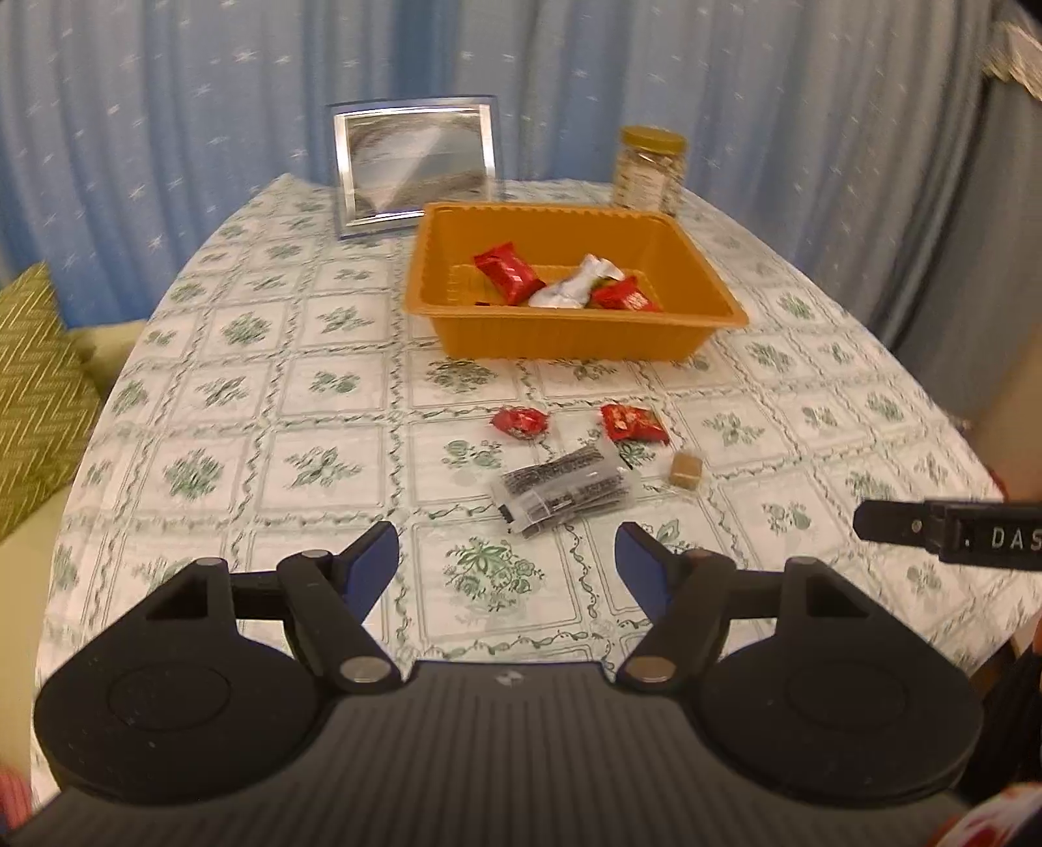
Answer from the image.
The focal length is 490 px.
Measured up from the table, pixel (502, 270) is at 2.9cm.
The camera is 24.1cm above the table.
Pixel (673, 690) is 17.6cm above the table.
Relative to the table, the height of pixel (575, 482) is 2.1cm.
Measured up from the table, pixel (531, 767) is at 18.3cm.
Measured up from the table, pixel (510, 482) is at 1.6cm.
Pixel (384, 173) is 7.6cm above the table.
